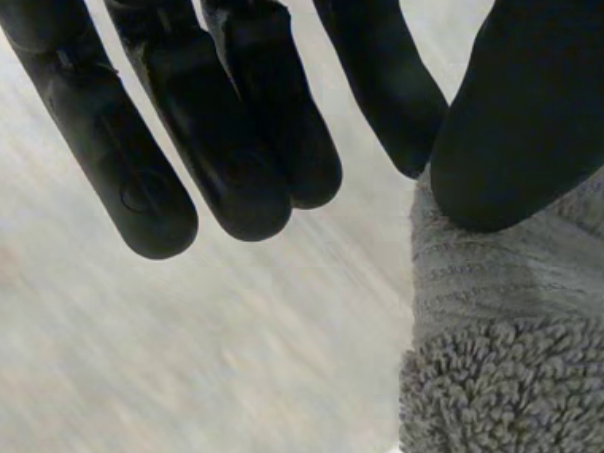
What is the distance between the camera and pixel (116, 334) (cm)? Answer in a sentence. Looking through the camera, pixel (116, 334) is about 60.0cm away.
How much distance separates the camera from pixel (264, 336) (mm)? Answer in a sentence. Pixel (264, 336) is at a depth of 627mm.
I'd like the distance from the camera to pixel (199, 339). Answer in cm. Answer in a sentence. Pixel (199, 339) appears at a camera distance of 61.4cm.
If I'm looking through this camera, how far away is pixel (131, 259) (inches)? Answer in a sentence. From the lens, pixel (131, 259) is about 24.1in away.
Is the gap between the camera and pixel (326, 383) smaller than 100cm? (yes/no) Yes
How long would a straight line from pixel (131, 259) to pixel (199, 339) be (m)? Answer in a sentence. The distance separating pixel (131, 259) and pixel (199, 339) is roughly 0.102m.
